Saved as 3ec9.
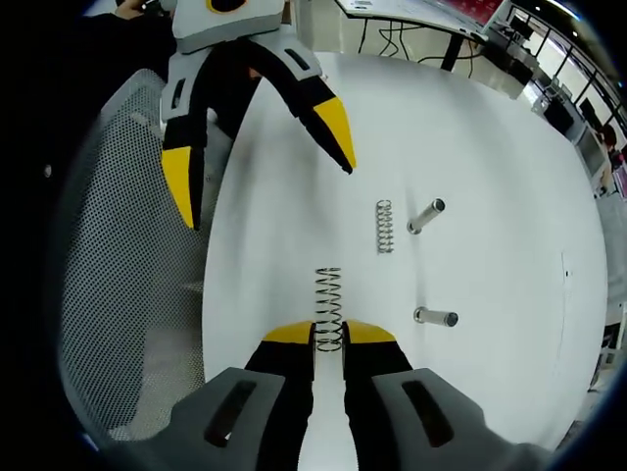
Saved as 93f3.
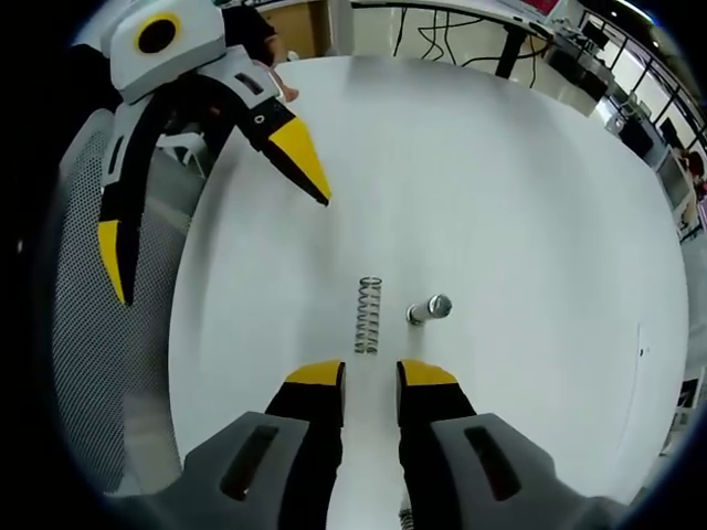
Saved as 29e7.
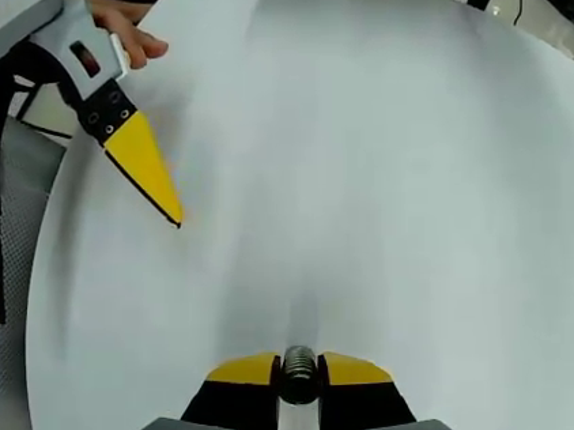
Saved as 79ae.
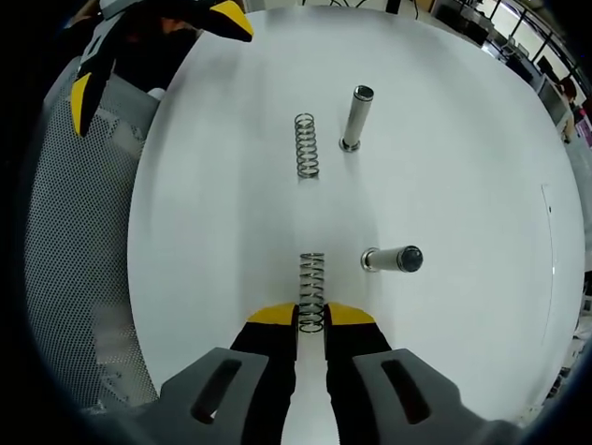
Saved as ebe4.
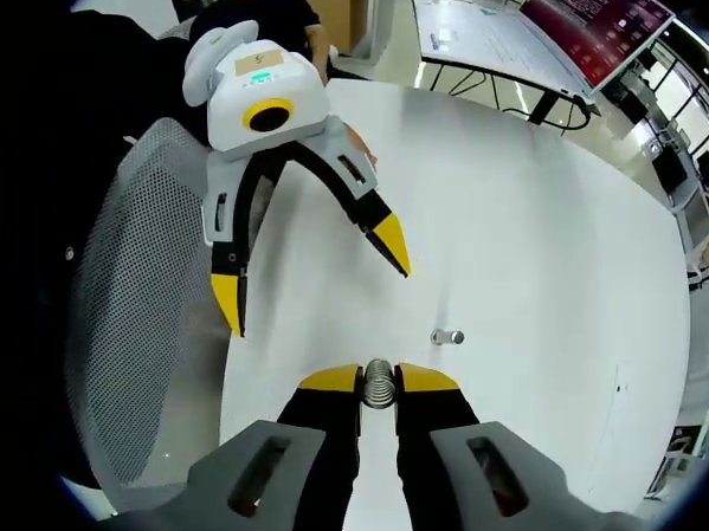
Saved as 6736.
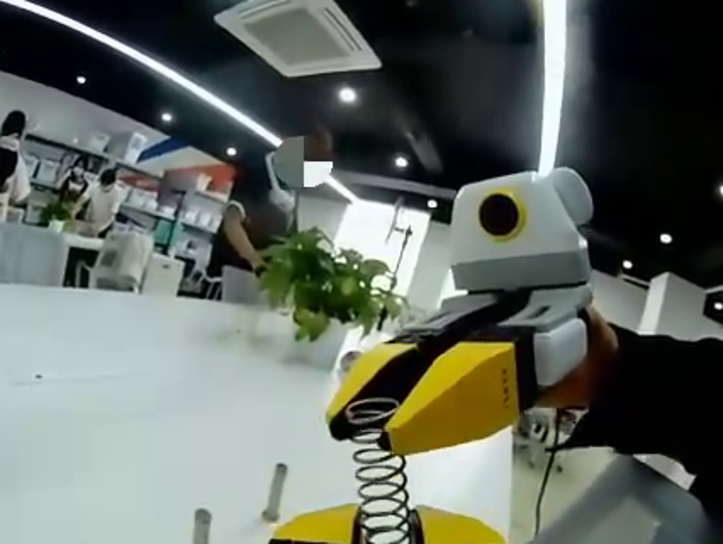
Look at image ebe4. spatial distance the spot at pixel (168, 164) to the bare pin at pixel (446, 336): 30.6 cm
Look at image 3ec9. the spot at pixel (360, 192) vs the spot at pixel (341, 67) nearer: the spot at pixel (360, 192)
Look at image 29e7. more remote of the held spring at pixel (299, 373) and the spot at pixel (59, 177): the spot at pixel (59, 177)
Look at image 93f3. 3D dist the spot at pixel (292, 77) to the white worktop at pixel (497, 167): 32.1 cm
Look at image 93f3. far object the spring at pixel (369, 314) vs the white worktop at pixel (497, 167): the white worktop
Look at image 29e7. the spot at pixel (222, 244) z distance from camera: 16.4 cm
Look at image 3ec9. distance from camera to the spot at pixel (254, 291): 18.9 cm
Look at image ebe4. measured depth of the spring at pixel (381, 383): 10.6 cm
